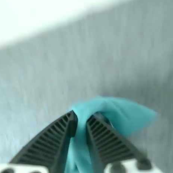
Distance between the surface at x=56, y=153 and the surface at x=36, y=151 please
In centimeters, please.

Close to 1.0 centimetres.

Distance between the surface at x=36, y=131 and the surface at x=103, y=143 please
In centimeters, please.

Close to 29.9 centimetres.

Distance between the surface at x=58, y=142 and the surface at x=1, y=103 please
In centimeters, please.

Close to 38.5 centimetres.

